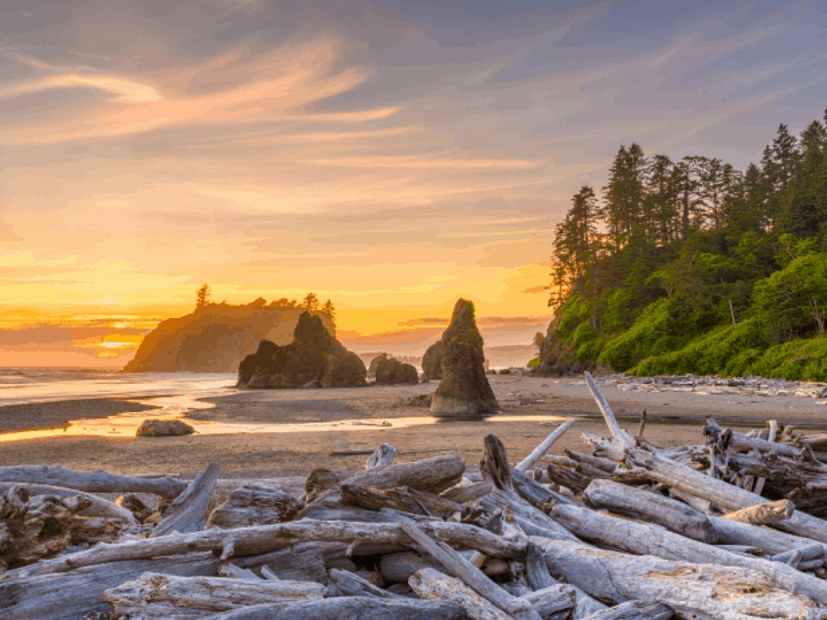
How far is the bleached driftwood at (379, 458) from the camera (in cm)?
632.0
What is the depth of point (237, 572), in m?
3.861
